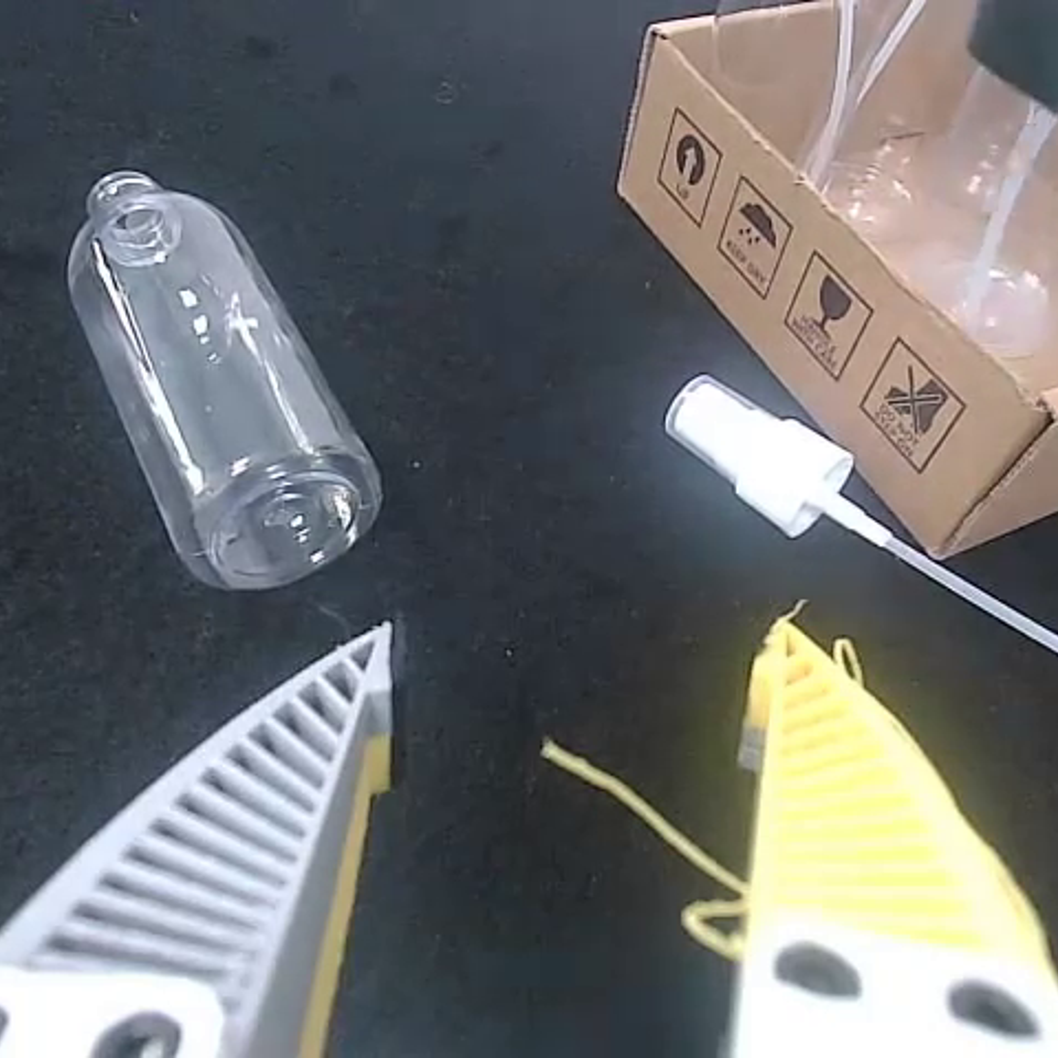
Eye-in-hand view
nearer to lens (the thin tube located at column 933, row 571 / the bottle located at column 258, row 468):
The bottle
